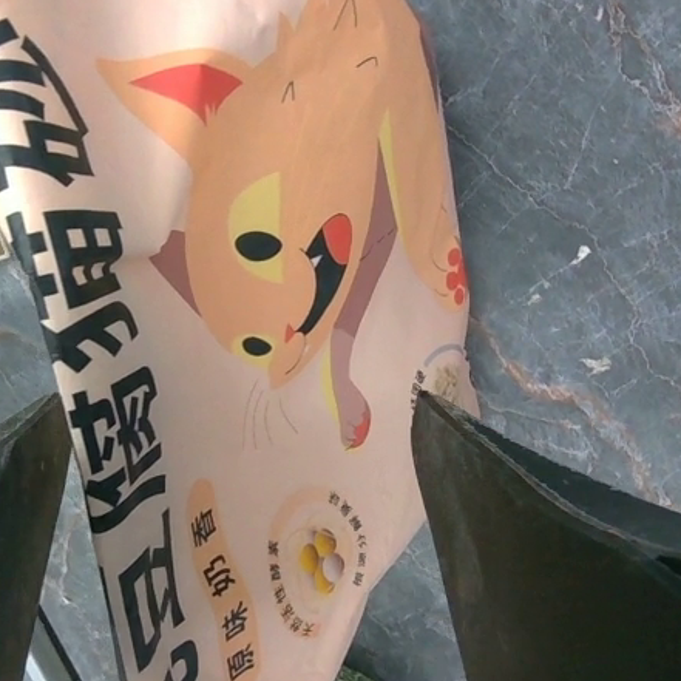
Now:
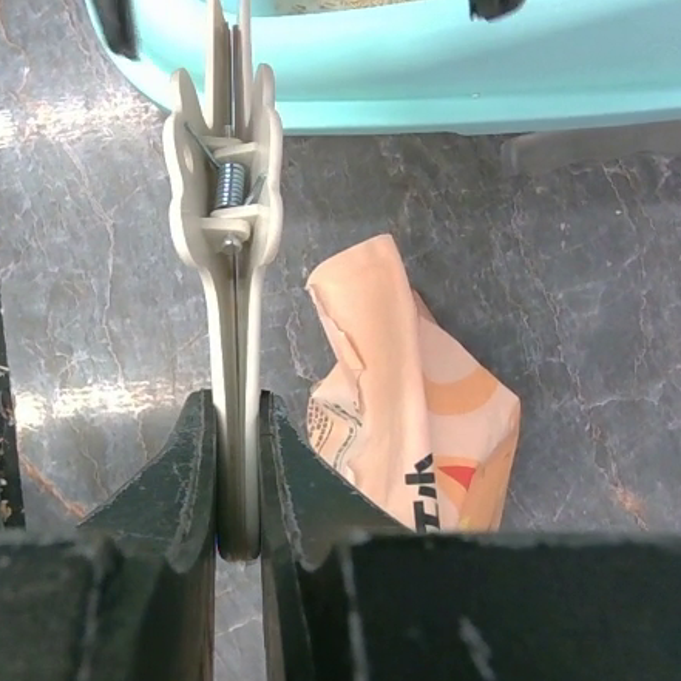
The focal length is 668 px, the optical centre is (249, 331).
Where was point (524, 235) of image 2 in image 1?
out of view
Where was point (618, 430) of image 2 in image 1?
[657, 2]
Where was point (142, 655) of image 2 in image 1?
on the gripper
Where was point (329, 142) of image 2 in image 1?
out of view
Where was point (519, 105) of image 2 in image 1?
out of view
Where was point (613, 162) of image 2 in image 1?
out of view
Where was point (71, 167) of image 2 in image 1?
out of view
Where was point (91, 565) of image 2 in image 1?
on the gripper
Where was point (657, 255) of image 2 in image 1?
out of view
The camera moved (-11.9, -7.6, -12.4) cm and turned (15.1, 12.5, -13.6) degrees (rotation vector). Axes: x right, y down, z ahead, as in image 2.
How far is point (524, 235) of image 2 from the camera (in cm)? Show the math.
Match in image 1: out of view, so can't triangulate
Depth ≈ 39.4 cm
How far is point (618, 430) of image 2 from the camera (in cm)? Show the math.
Match in image 1: (657, 2)
Lens distortion: small
Without the rotation = (657, 2) rotated by (-15.1, -12.5, 13.6) degrees = (494, 290)
Disparity in y = 290 - 430 = -140 px
Pixels from centre = 290 - 331 = -41 px
Depth = (focal length * move down - pixels from centre * move ahead) / disparity = (668 * (-7.6) - (-41) * (-12.4)) / (-140) = (-5076.8 - 508.4) / (-140) = -5585.2 / (-140) = 39.9 cm
